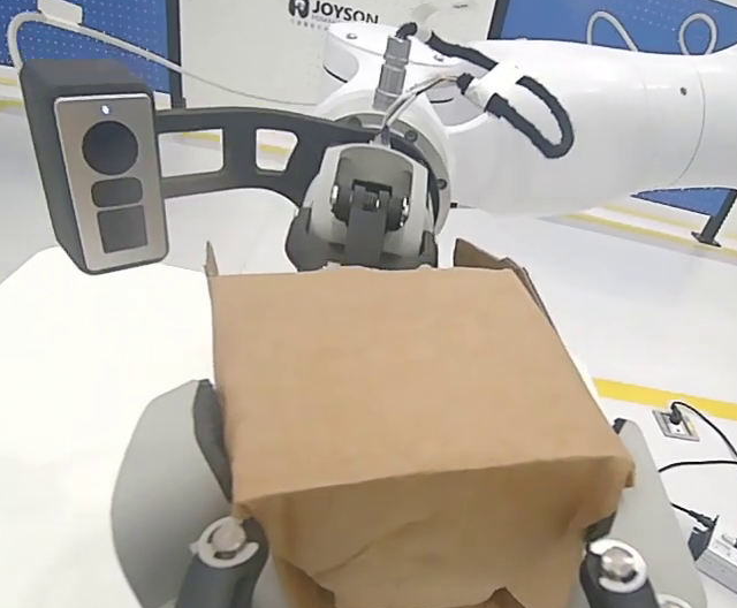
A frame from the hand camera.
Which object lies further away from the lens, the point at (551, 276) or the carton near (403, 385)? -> The point at (551, 276) is further.
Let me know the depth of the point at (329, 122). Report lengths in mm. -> Close to 254 millimetres.
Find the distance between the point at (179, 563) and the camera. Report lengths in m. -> I'd estimate 0.087 metres.
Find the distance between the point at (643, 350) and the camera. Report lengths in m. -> About 1.973 metres.
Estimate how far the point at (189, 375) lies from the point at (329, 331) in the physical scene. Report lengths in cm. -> roughly 38.9 centimetres
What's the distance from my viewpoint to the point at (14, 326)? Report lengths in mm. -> It's 491 millimetres away.
